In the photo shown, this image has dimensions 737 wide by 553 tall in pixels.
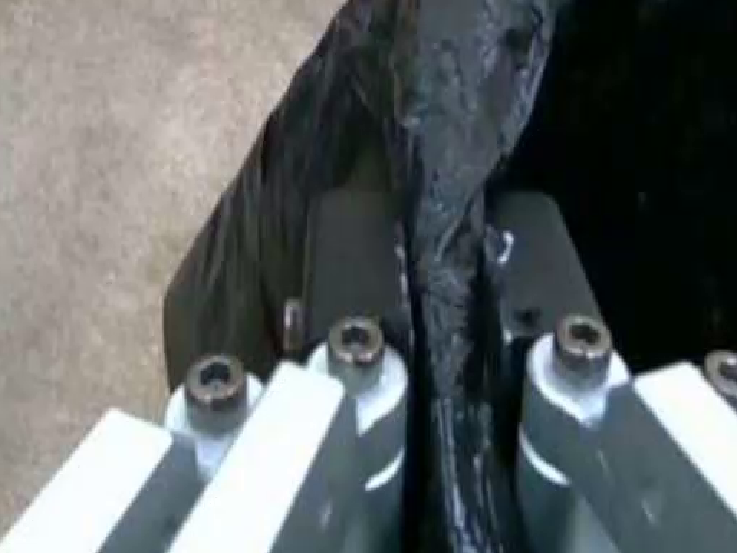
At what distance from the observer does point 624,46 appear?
22.0 cm

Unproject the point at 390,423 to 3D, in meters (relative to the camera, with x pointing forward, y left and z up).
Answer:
(0.093, -0.003, -0.014)

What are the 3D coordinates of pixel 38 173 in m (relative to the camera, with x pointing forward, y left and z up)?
(0.513, 0.243, 0.057)

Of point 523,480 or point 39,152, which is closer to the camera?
point 523,480

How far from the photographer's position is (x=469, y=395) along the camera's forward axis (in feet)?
0.344

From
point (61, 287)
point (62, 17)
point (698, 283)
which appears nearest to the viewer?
point (698, 283)

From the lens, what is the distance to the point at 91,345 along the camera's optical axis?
1.522ft

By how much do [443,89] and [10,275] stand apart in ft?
1.398

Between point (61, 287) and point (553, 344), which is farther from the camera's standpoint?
point (61, 287)

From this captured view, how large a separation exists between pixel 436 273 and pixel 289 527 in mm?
46

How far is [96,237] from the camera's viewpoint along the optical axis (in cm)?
50.5

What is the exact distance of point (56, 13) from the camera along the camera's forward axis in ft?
1.969

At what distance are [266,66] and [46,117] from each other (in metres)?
0.209

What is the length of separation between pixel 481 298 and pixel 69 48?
0.565 m

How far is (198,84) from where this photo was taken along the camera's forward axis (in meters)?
0.623

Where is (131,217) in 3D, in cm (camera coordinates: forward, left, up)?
(52.5, 17.7, 3.4)

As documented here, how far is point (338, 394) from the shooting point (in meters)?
0.086

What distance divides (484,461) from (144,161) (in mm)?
502

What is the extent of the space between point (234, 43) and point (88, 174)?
0.198 m

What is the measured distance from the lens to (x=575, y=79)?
8.85 inches

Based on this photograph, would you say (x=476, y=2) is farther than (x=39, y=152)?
No

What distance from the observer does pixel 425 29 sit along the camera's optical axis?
124 mm

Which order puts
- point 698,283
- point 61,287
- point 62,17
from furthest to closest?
point 62,17 → point 61,287 → point 698,283
